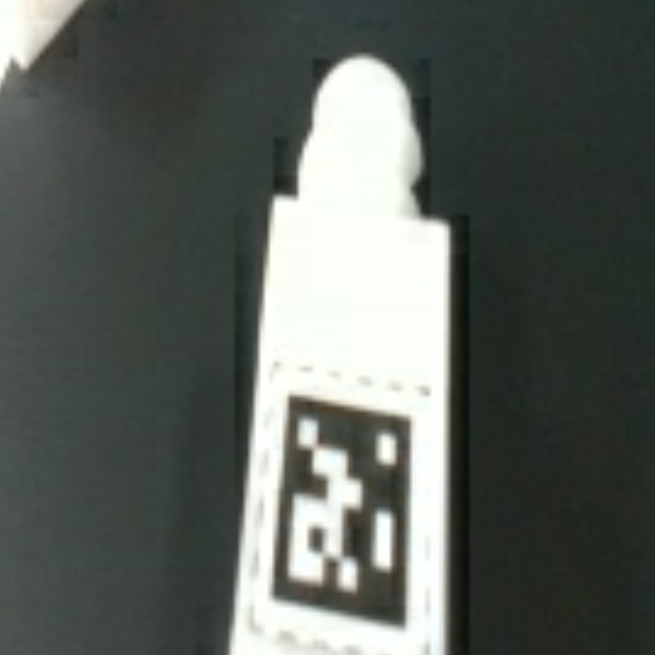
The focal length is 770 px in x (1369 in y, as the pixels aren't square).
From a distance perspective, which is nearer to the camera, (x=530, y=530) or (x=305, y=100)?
(x=530, y=530)

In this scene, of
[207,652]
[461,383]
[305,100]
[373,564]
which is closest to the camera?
[373,564]

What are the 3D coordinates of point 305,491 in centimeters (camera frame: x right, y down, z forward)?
(-0.3, 1.4, 11.6)

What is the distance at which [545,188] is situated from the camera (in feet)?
0.581

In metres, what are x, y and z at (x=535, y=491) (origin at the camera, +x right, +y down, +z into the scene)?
(0.040, 0.018, 0.153)

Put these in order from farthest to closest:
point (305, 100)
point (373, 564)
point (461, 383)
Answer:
point (305, 100), point (461, 383), point (373, 564)

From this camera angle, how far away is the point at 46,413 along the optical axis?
0.153m

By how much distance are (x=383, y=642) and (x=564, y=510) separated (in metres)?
0.057

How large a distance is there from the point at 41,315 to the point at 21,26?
0.141ft

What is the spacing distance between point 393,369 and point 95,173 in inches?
3.28

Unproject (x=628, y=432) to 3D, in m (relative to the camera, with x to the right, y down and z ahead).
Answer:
(0.060, 0.012, 0.158)

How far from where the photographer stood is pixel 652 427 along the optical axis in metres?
0.159

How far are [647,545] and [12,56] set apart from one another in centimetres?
15.2

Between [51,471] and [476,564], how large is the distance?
0.083 metres

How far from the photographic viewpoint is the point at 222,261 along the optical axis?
16.7 centimetres

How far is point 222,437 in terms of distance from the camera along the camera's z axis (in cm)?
15.3

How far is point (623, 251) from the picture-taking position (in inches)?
6.80

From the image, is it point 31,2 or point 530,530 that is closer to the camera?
point 530,530

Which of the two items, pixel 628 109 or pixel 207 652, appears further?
pixel 628 109

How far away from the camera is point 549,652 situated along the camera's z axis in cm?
14.3

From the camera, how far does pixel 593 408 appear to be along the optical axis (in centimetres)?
16.0

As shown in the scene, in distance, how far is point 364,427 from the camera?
12.0cm
